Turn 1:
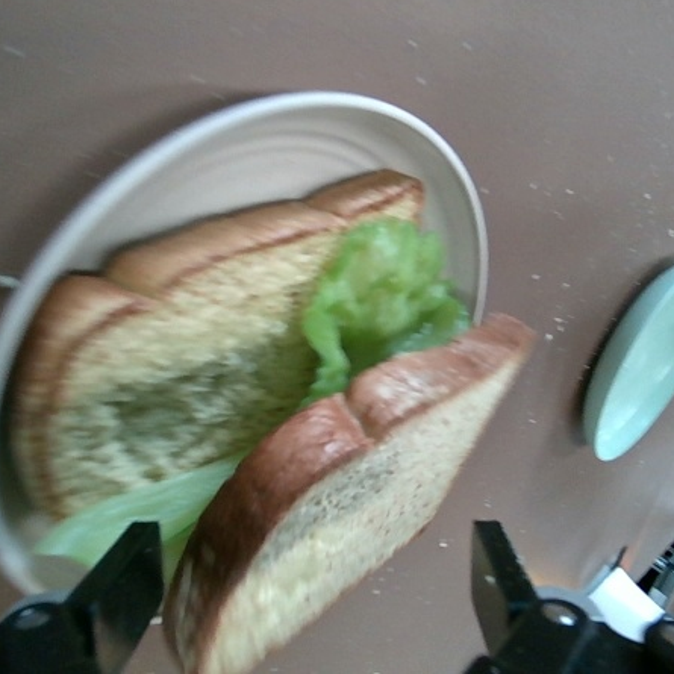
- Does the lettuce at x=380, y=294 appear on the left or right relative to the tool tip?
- right
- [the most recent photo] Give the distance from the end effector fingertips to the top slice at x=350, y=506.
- 0.6 in
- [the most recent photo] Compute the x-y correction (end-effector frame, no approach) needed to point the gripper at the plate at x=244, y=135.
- left by 0.8 in / up by 4.4 in
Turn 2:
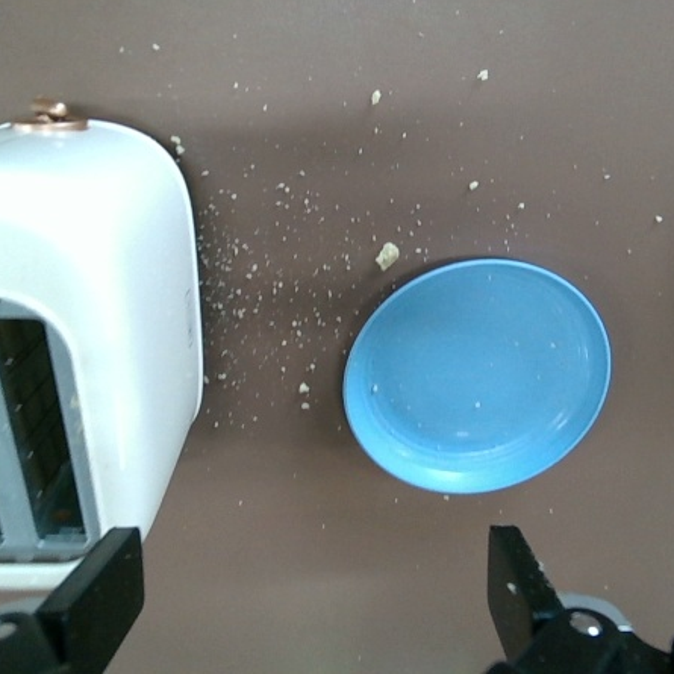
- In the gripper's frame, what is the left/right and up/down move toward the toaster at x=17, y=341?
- left by 5.8 in / up by 1.6 in
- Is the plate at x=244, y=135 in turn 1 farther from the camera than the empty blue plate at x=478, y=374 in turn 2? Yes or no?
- no
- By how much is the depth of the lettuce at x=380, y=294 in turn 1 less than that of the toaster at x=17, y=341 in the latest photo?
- 2.9 in
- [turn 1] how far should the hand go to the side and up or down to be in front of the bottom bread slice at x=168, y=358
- left by 1.6 in / up by 2.0 in
